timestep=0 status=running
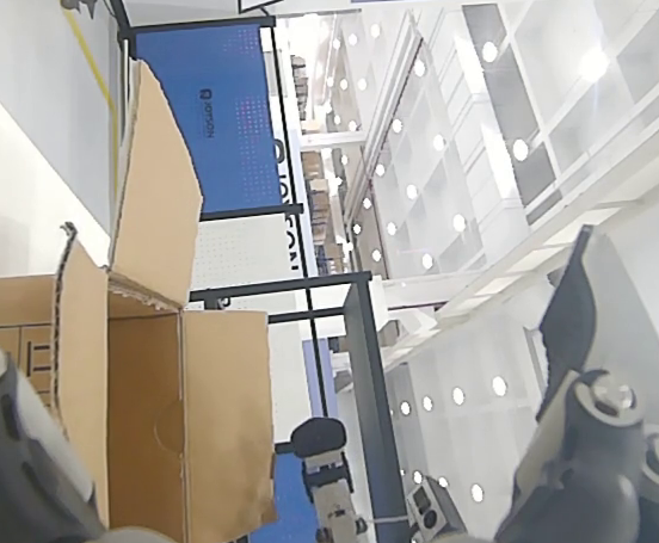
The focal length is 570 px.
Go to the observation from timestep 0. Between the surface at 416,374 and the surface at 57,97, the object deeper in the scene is the surface at 416,374.
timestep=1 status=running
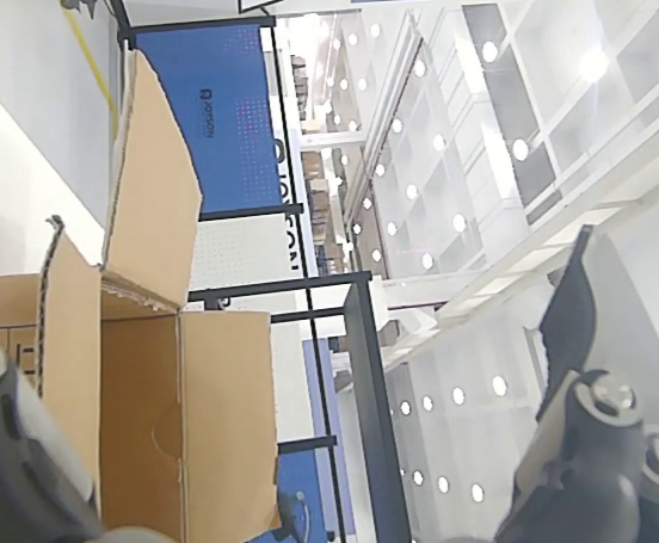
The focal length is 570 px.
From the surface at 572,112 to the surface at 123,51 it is 3.8 m.
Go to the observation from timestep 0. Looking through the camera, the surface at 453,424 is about 6.7 m away.
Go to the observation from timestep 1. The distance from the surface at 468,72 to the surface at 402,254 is 2.1 m.
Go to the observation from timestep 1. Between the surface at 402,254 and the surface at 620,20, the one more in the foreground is the surface at 620,20.
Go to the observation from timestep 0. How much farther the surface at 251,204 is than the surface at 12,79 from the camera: 1.5 m.
